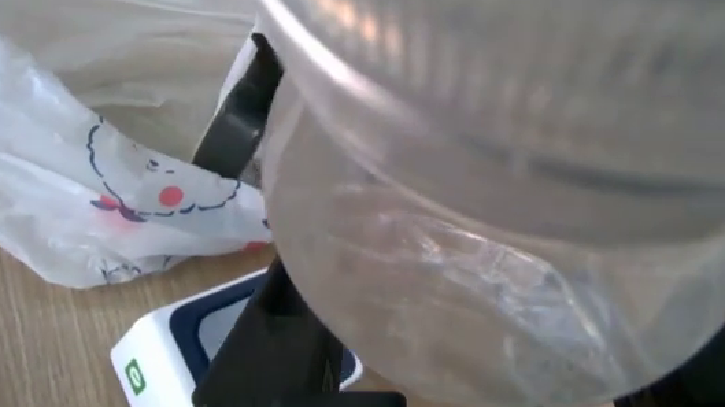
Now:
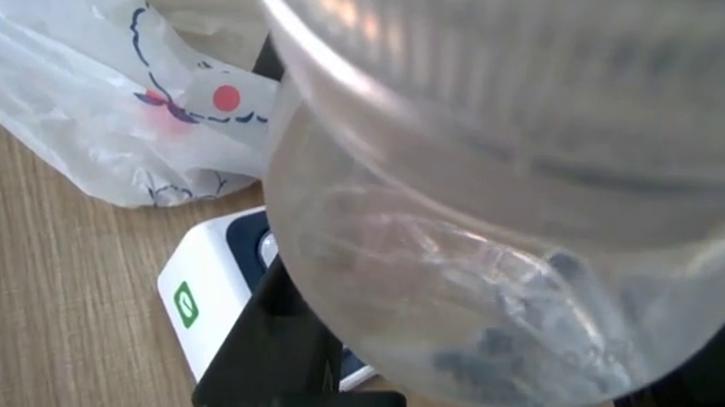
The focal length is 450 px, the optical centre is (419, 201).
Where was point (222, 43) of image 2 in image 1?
[171, 113]
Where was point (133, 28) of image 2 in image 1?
[89, 146]
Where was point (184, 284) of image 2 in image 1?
[133, 360]
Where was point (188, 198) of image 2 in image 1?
[138, 274]
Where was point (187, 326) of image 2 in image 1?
[136, 394]
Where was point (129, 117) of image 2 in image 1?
[87, 222]
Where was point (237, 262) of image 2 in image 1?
[178, 345]
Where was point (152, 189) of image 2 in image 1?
[105, 270]
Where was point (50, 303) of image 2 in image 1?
[17, 381]
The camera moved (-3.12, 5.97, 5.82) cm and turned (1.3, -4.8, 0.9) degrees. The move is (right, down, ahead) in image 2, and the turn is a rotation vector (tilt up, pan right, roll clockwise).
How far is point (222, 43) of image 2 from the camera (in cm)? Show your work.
Match in image 1: (171, 113)
Lens distortion: small
Corrected for the turn = (171, 113) rotated by (-1.3, 4.8, -0.9) degrees = (218, 130)
Disparity in y = 130 - 43 = 87 px
Pixels from centre = 130 - 201 = -71 px
Depth = (focal length * move down - pixels from centre * move ahead) / disparity = (450 * 5.97 - (-71) * 5.82) / 87 = (2686.5 - (-413.22)) / 87 = 3099.72 / 87 = 35.6 cm
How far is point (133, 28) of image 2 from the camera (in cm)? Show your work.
Match in image 1: (89, 146)
Lens distortion: small
Corrected for the turn = (89, 146) rotated by (-1.3, 4.8, -0.9) degrees = (144, 164)
Disparity in y = 164 - 28 = 136 px
Pixels from centre = 164 - 201 = -37 px
Depth = (focal length * move down - pixels from centre * move ahead) / disparity = (450 * 5.97 - (-37) * 5.82) / 136 = (2686.5 - (-215.34)) / 136 = 2901.84 / 136 = 21.3 cm
